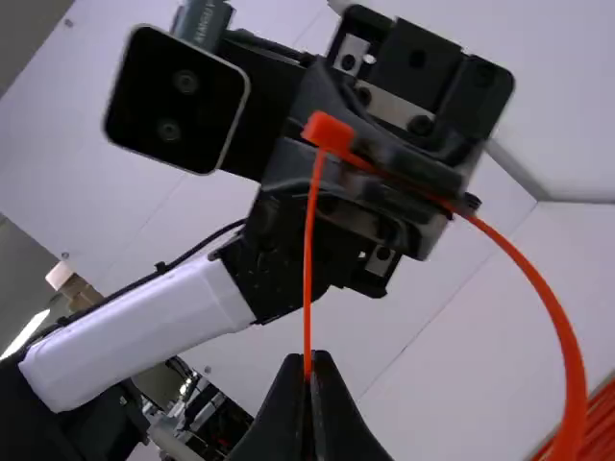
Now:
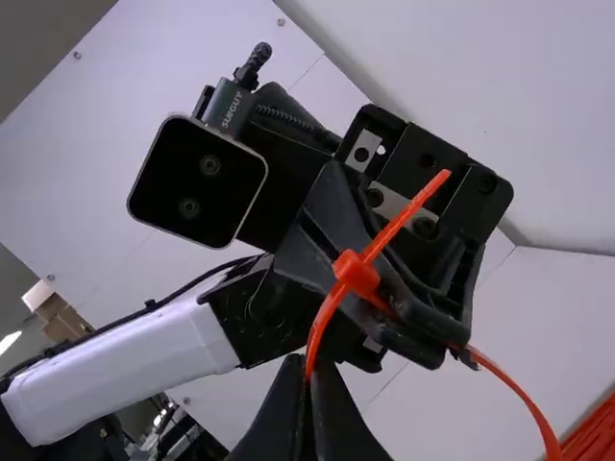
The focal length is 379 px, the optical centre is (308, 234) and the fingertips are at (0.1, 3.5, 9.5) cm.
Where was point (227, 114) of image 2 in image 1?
[199, 27]
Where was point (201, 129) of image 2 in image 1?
[170, 38]
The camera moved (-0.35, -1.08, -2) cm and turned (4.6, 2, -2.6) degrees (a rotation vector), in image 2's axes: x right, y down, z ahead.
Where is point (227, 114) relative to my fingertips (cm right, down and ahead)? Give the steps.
Same point in image 1: (199, 27)
Lens distortion: small
Without the rotation = (199, 27) rotated by (-4.6, -2, 2.6) degrees = (198, 58)
Shift in y = 58 - 114 = -56 px
Pixels from centre = 58 - 234 = -176 px
Depth = (focal length * move down - pixels from centre * move ahead) / shift = (379 * (-1.08) - (-176) * (-2)) / (-56) = (-409.32 - 352) / (-56) = -761.32 / (-56) = 13.6 cm
Right of the camera = (x - centre x) * depth / focal length = (227 - 308) * 13.6 / 379 = -2.9 cm
Down from the camera = (y - centre y) * depth / focal length = (114 - 234) * 13.6 / 379 = -4.3 cm
From the fingertips = (right, down, depth) - fingertips = (-2.9, -4.3, 13.6) - (0.1, 3.5, 9.5) = (-3.0, -7.8, 4.1) cm
Between the fingers? no
